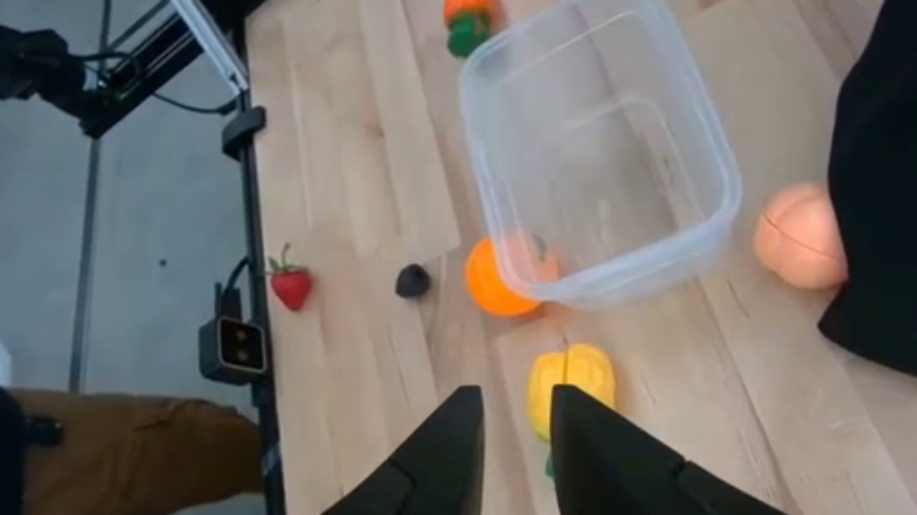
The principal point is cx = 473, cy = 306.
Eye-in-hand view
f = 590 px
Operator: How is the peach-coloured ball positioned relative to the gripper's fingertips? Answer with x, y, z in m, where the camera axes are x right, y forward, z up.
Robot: [0.146, 0.170, 0.048]
